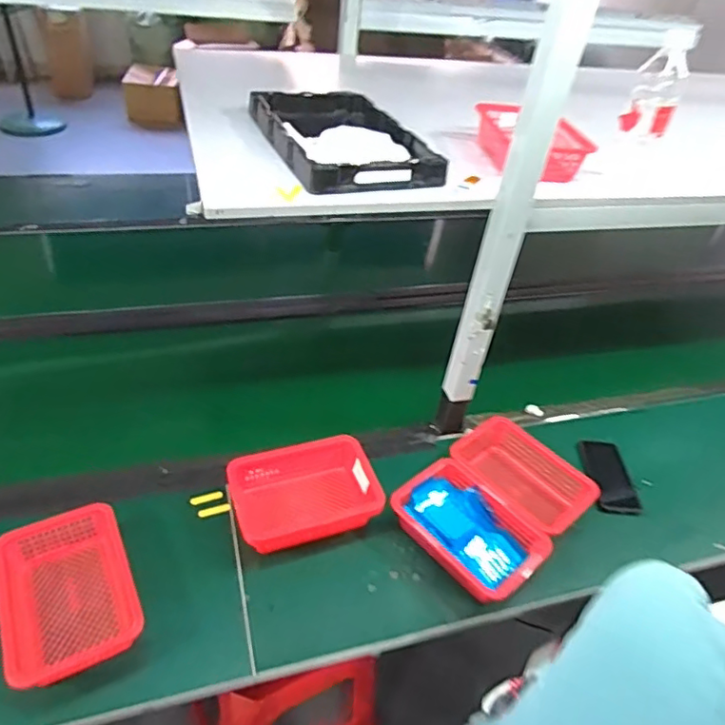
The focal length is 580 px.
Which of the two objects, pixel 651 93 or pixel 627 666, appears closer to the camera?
pixel 627 666

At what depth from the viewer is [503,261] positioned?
86.6 cm

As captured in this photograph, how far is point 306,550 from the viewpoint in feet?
2.874

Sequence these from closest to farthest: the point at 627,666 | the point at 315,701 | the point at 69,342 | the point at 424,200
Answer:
the point at 627,666
the point at 424,200
the point at 315,701
the point at 69,342

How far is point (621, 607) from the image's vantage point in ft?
1.877

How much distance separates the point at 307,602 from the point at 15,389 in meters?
1.059

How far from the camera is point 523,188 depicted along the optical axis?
796mm

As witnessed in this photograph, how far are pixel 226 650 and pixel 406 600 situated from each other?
0.270 metres

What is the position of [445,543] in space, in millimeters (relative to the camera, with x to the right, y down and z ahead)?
(128, 278, 882)

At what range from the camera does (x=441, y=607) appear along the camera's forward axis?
85.6 centimetres

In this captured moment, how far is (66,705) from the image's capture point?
27.58 inches

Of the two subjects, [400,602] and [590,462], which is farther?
[590,462]

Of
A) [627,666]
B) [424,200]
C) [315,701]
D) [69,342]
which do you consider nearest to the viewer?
[627,666]

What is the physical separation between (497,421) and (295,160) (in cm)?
57.7

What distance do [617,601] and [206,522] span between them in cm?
60.2

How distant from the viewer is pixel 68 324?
4.761ft

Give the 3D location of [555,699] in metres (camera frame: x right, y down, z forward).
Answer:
(0.192, 0.337, 0.575)

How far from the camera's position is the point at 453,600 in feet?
2.823

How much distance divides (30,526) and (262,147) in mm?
651

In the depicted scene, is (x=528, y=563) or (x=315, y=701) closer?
(x=528, y=563)

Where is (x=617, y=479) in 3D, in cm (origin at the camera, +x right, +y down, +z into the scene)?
(47.0, 21.5, 106.4)

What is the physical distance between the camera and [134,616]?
2.366 feet

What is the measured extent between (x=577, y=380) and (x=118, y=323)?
1.234 m
